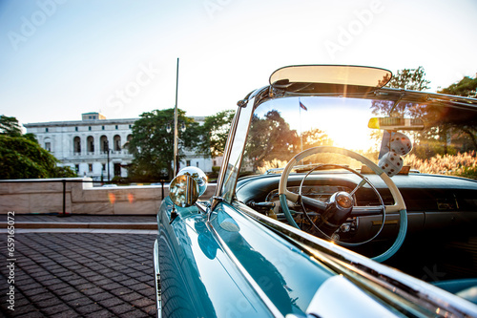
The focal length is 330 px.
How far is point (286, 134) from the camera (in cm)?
107.8
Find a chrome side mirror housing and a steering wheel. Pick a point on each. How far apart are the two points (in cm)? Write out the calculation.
Chrome side mirror housing: pixel (188, 186), depth: about 111.7 cm
Steering wheel: pixel (345, 200), depth: about 102.1 cm
Gap in the image plane: about 49.7 cm
Depth gap = 111.7 - 102.1 = 9.6 cm
Distance = sqrt(gap in the image plane^2 + depth gap^2) = sqrt(49.7^2 + 9.6^2) = 50.6 cm
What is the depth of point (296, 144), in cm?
107.5
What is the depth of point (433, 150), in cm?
108.7
